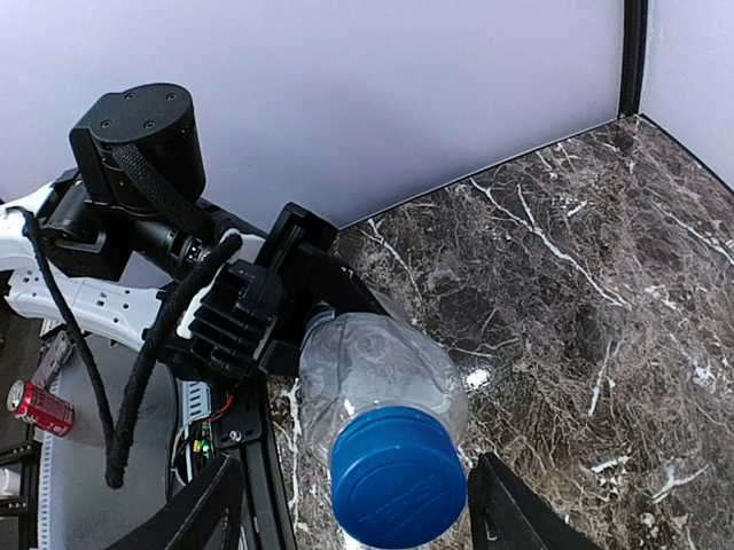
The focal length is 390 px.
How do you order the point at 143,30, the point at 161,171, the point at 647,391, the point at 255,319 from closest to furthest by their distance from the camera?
the point at 255,319, the point at 161,171, the point at 647,391, the point at 143,30

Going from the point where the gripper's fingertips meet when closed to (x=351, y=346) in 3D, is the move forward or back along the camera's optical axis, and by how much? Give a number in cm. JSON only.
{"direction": "forward", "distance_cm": 3.0}

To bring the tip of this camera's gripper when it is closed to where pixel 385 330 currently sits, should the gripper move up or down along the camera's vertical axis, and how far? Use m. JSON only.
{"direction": "up", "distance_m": 0.034}

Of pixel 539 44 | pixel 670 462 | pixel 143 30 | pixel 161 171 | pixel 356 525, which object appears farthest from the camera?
pixel 539 44

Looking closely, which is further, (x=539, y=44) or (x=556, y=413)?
(x=539, y=44)

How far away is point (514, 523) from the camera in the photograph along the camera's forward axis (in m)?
0.065

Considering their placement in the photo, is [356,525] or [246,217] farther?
[246,217]

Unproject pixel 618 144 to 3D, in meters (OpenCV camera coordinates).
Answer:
(0.408, -0.204, 0.493)

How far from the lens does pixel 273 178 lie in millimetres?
523

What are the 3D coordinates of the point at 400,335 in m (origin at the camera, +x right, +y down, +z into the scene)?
(0.015, 0.019, 0.127)

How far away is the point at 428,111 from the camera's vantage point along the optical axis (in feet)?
1.655

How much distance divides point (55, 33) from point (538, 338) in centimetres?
63.5

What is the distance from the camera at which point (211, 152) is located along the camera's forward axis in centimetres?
47.0

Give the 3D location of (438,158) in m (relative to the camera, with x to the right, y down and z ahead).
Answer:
(0.124, -0.177, 0.566)

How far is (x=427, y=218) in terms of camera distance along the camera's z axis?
0.530 metres

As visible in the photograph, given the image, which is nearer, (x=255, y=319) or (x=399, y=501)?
(x=399, y=501)

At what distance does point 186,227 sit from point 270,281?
0.307ft

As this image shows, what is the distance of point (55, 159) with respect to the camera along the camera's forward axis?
0.399 meters

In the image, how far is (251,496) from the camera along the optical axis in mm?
382

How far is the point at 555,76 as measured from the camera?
1.634ft

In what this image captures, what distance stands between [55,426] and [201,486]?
638 mm

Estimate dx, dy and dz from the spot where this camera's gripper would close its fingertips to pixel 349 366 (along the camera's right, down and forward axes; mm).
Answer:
(-2, -25, 23)

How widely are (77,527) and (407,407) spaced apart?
0.634m

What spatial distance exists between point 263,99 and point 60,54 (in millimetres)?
261

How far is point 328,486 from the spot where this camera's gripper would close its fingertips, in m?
0.317

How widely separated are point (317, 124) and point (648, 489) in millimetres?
557

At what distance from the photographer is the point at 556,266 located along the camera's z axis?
16.67 inches
